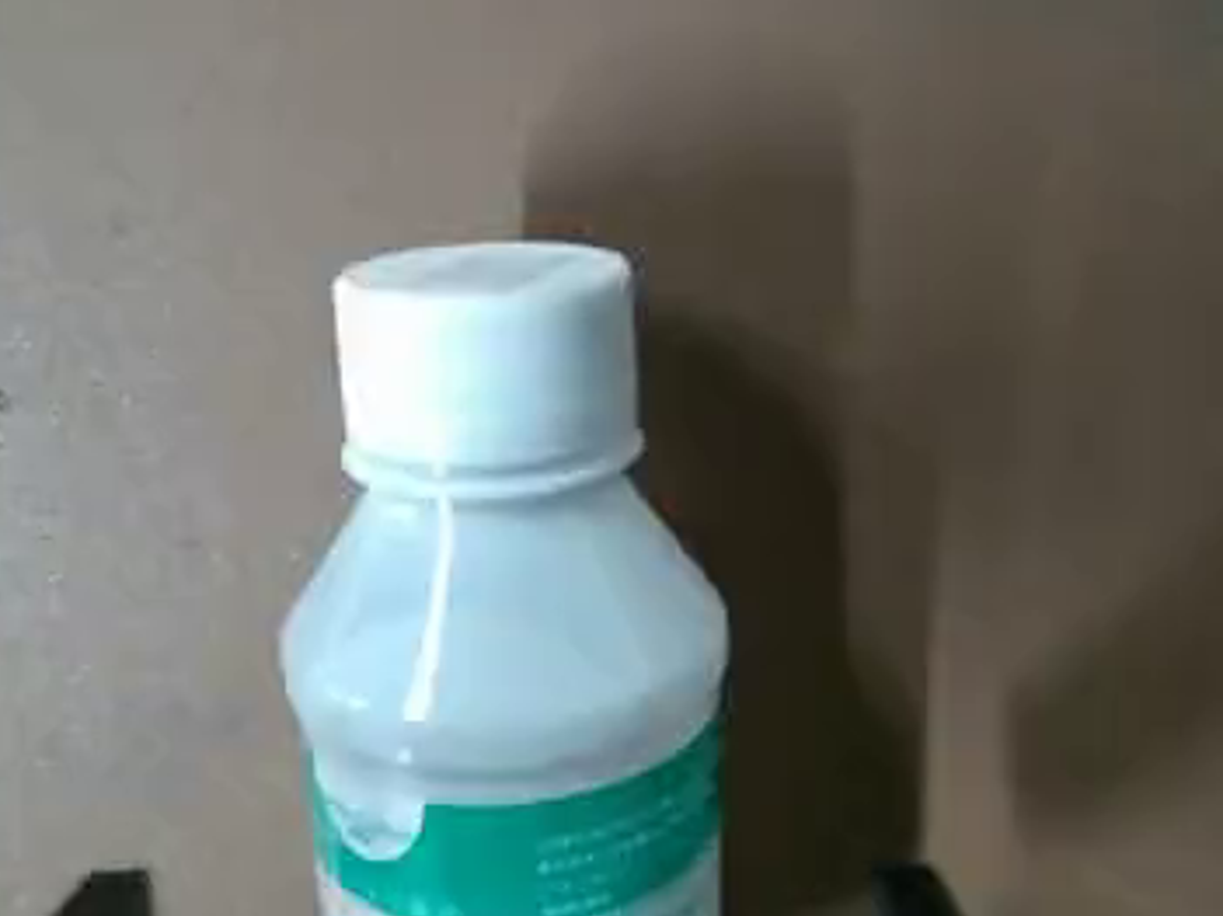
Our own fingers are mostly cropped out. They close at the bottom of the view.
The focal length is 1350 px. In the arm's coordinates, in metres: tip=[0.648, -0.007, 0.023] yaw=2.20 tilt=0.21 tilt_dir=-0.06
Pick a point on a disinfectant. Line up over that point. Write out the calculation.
Disinfectant: at (510, 764)
Spot straight below the gripper: (522, 892)
Offset right in the image ~ 0.004 m
Offset up in the image ~ 0.031 m
Image right, in the arm's axes = (cos(yaw), sin(yaw)) = (cos(2.20), sin(2.20)) = (-0.589, 0.808)
Image up, in the arm's axes = (-sin(yaw), cos(yaw)) = (-0.808, -0.589)
Move = offset right * image right + offset up * image up = 0.004 * (-0.589, 0.808) + 0.031 * (-0.808, -0.589) = (-0.027, -0.015) m
New position = tip + move = (0.648, -0.007) + (-0.027, -0.015) = (0.621, -0.022) m
Length of the move = sqrt((-0.027)**2 + (-0.015)**2) = 0.031 m
Lined up to begin with (within 0.02 m)? 0.031 >= 0.02, so no
